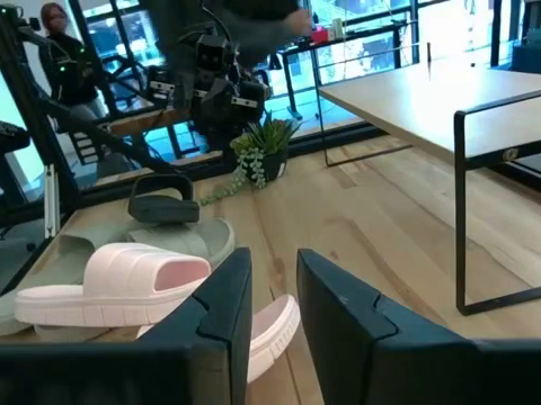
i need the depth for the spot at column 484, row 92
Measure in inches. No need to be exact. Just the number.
16
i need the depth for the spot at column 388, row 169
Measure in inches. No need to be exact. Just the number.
25
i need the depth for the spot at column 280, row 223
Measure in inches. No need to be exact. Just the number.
21
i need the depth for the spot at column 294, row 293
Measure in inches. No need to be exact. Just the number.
16
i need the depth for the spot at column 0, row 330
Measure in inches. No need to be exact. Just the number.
15
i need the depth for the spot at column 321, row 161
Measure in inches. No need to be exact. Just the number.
28
